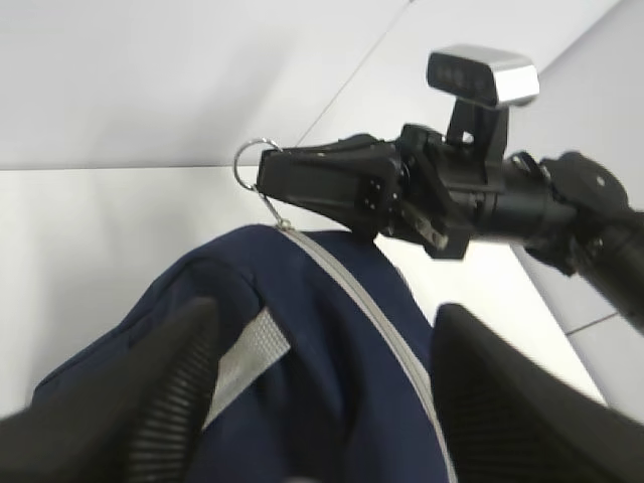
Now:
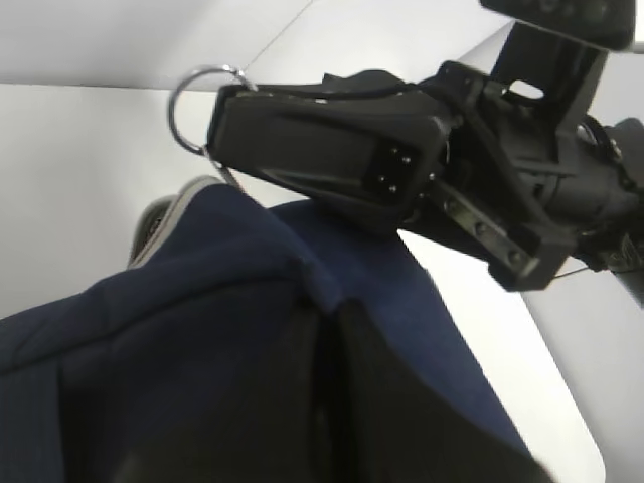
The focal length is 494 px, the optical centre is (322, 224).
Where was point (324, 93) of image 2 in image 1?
[324, 149]
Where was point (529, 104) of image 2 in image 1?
[469, 146]
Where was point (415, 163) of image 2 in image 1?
[382, 188]
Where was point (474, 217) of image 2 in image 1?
[421, 218]
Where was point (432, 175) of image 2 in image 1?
[395, 195]
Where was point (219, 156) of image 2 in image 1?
[263, 190]
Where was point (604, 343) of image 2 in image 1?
out of view
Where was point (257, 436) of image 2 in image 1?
on the gripper
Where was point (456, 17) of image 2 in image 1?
hidden
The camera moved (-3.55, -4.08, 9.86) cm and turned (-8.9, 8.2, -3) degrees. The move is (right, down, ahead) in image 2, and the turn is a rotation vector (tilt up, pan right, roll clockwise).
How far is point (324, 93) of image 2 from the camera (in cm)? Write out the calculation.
Match in image 1: (324, 149)
Lens distortion: small
Without the rotation = (324, 149) rotated by (8.9, -8.2, 3) degrees = (258, 65)
Parallax in x = 258 - 324 = -66 px
Pixels from centre = 258 - 322 = -64 px
Depth = (focal length * move right - pixels from centre * move ahead) / parallax = (494 * (-3.55) - (-64) * 9.86) / (-66) = (-1753.7 - (-631.04)) / (-66) = -1122.66 / (-66) = 17.0 cm
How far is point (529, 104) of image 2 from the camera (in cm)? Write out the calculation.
Match in image 1: (469, 146)
Lens distortion: small
Without the rotation = (469, 146) rotated by (8.9, -8.2, 3) degrees = (404, 75)
Parallax in x = 404 - 529 = -125 px
Pixels from centre = 404 - 322 = 82 px
Depth = (focal length * move right - pixels from centre * move ahead) / parallax = (494 * (-3.55) - 82 * 9.86) / (-125) = (-1753.7 - 808.52) / (-125) = -2562.22 / (-125) = 20.5 cm
